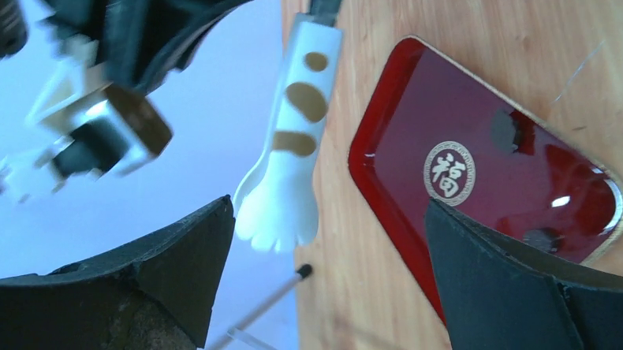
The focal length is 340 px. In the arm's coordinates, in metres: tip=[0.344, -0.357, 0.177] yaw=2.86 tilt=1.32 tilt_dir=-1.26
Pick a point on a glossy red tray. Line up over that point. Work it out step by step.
Glossy red tray: at (450, 144)
Spot straight below the gripper: (550, 198)
Gap right in the picture ≈ -0.081 m
Gap up in the picture ≈ 0.042 m
Picture right, in the arm's axes = (cos(yaw), sin(yaw)) = (cos(2.86), sin(2.86)) = (-0.961, 0.278)
Picture up, in the arm's axes = (-sin(yaw), cos(yaw)) = (-0.278, -0.961)
Move = gap right * picture right + gap up * picture up = -0.081 * (-0.961, 0.278) + 0.042 * (-0.278, -0.961) = (0.066, -0.063) m
Target = tip + move = (0.344, -0.357) + (0.066, -0.063) = (0.410, -0.420) m
Distance to move = sqrt(0.066^2 + (-0.063)^2) = 0.091 m
Lined up to begin with (within 0.02 m)? 0.091 >= 0.02, so no
